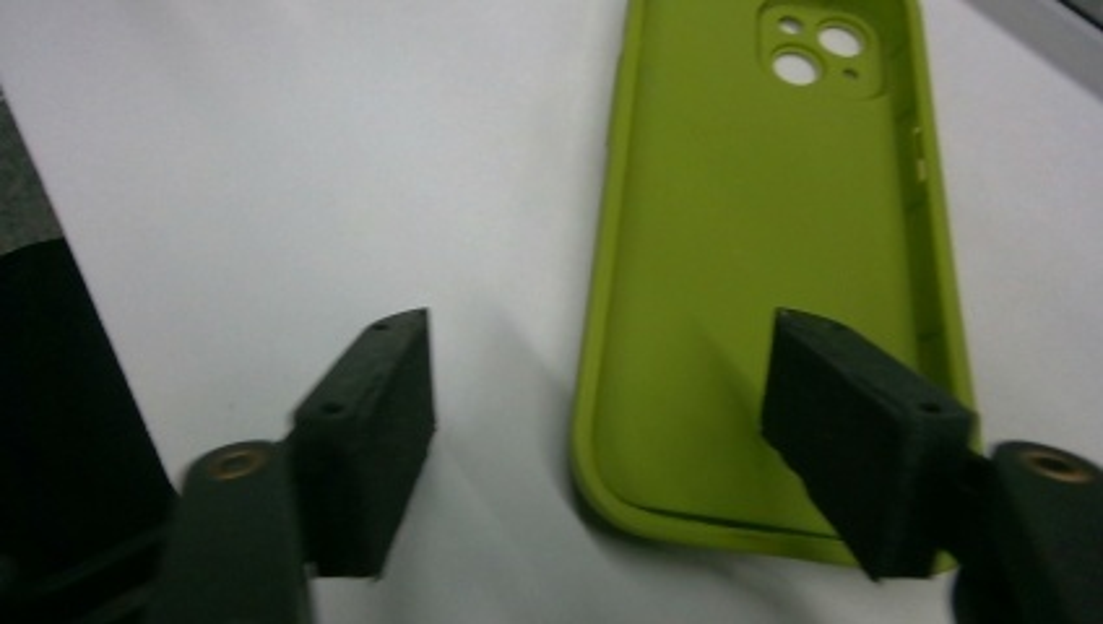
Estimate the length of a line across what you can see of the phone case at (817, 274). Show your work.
Actual size ~ 8.1 cm
Edges: (597, 247), (956, 292)
Size in the image = sqrt((956 - 597)**2 + (292 - 247)**2) = 362 px
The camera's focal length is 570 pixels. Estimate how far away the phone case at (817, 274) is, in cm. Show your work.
Distance = focal length * actual size / size in the image = 570 * 8.1 / 362 = 12.8 cm
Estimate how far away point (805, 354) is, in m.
0.08
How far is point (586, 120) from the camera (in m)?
0.15
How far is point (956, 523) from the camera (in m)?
0.07
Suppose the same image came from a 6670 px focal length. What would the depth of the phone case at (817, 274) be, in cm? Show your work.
Distance = focal length * actual size / size in the image = 6670 * 8.1 / 362 = 149.2 cm
